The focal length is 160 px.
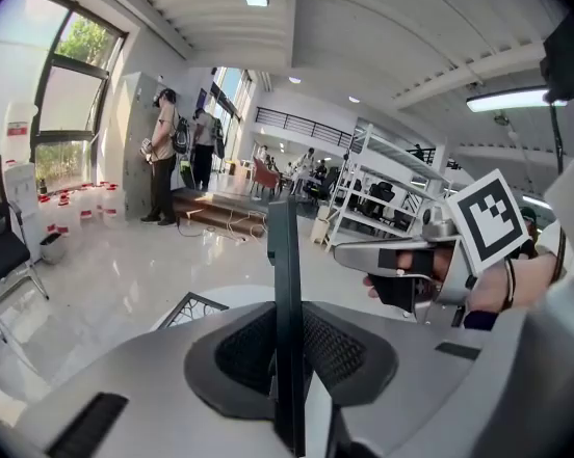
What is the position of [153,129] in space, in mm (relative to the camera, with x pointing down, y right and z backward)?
(-1288, -1713, -1430)

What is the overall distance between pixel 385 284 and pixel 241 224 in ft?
7.203

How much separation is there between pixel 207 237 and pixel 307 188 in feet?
8.187

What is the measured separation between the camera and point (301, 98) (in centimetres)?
493.1

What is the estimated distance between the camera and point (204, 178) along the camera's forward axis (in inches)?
113.97

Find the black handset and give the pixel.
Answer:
(285,292)

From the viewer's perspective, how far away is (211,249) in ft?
5.306

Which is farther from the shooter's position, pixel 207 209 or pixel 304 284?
pixel 207 209

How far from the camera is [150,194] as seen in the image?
1792mm

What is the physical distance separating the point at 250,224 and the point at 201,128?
2.123m

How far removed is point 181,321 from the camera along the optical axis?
10.24 inches

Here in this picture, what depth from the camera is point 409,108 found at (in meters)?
1.864

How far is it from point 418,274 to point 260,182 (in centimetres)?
365.8

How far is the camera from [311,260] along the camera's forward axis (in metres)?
2.083

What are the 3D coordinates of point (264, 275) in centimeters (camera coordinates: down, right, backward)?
(46.7, -22.2, -151.2)

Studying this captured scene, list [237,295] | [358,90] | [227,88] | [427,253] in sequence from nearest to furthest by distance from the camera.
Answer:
[427,253], [237,295], [358,90], [227,88]

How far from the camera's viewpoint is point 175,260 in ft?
4.184

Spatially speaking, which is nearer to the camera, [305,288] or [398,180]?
[305,288]
